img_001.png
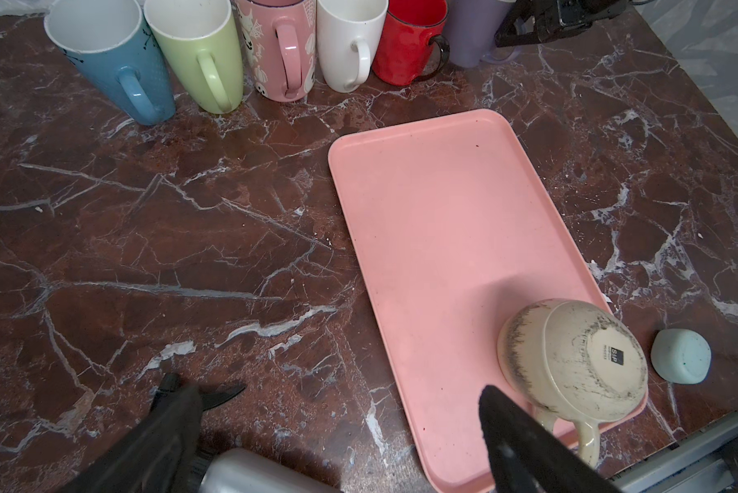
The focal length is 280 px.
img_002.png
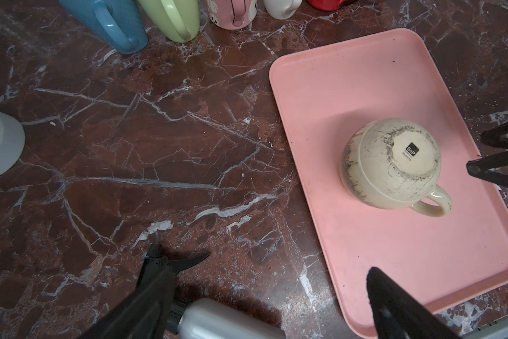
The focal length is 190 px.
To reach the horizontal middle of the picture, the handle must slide left.
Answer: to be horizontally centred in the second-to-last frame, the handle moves right.
